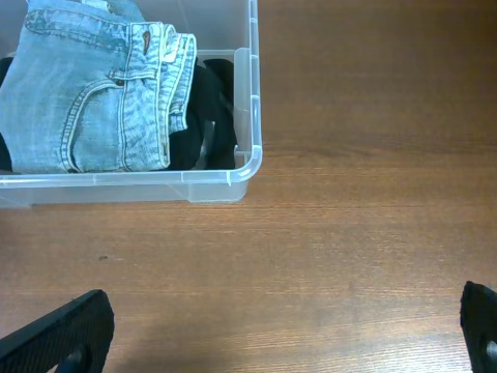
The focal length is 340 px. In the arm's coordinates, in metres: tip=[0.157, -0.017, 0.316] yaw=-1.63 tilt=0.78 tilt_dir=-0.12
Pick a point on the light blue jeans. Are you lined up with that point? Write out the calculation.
Light blue jeans: pixel (93, 94)
Going straight down, the gripper lands at: (256, 308)
Offset right in the picture ≈ -0.181 m
Offset up in the picture ≈ 0.214 m
Picture right, in the arm's axes = (cos(yaw), sin(yaw)) = (cos(-1.63), sin(-1.63)) = (-0.059, -0.998)
Picture up, in the arm's axes = (-sin(yaw), cos(yaw)) = (0.998, -0.059)
Move = offset right × picture right + offset up × picture up = -0.181 × (-0.059, -0.998) + 0.214 × (0.998, -0.059) = (0.224, 0.168) m
Goal = tip + move = (0.157, -0.017) + (0.224, 0.168) = (0.381, 0.151) m
Distance to move = √(0.224² + 0.168²) = 0.280 m
Lined up (within 0.02 m)? 0.280 ≥ 0.02, so no
